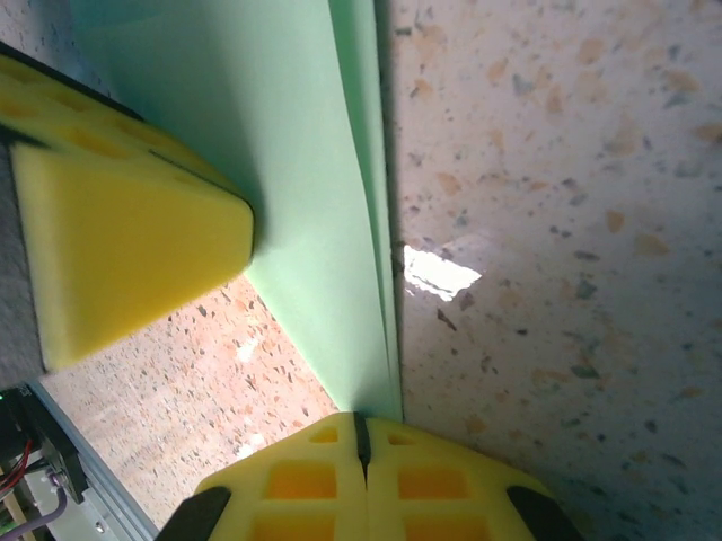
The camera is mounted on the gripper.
> For this image, determine the depth of pixel (79, 277). A rough figure will do. Say it as you would aloud.
Six centimetres.
> Given pixel (282, 335) and pixel (296, 496), return the one closer to the camera.
Pixel (296, 496).
> Which of pixel (197, 452) and pixel (291, 393) is at the front, depth-wise?
Pixel (291, 393).
> What's the distance from my viewpoint to pixel (517, 292)? A rough figure will do. Say it as you would aloud.
Six centimetres.
> What is the distance between the camera and pixel (155, 247)? A rough figure will do. Say it as you would aloud.
Seven centimetres.
> How far off is pixel (197, 452) from pixel (79, 277)? A rough figure will do. Say it as you would aloud.
Twelve centimetres.
> What's the as-the-crow-flies distance from pixel (517, 292) to pixel (291, 393)? A rough figure will do. Say it as you would aloud.
Seven centimetres.
